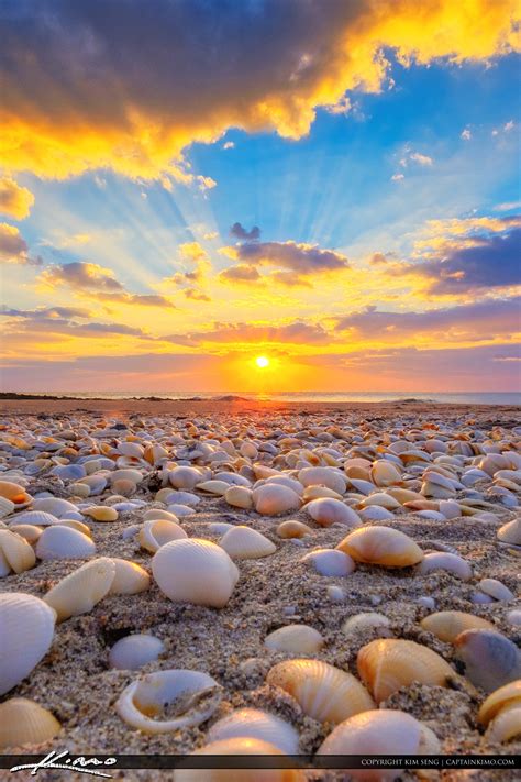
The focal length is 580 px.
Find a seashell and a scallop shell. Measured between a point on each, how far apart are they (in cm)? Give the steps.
Seashell: pixel (321, 690), depth ≈ 21.9 cm
Scallop shell: pixel (167, 693), depth ≈ 22.6 cm
Difference in the image plane ≈ 5.9 cm
Depth difference = 22.6 − 21.9 = 0.7 cm
Total distance = √(difference in the image plane² + depth difference²) = √(5.9² + 0.7²) = 5.9 cm
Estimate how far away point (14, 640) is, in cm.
24.0
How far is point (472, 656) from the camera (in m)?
0.25
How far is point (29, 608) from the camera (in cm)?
25.3
